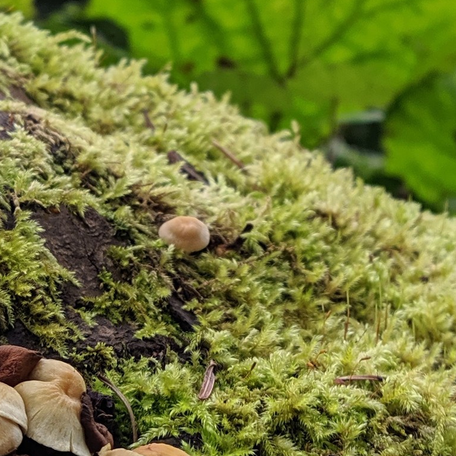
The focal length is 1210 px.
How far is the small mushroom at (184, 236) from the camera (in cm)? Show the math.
Endpoints: (158, 233), (210, 233)
Physical span ≈ 1.9 cm
Span in the image = 210 - 158 = 52 px
Distance from the camera = focal length × physical span / span in the image = 1210 × 1.9 / 52 = 44.2 cm
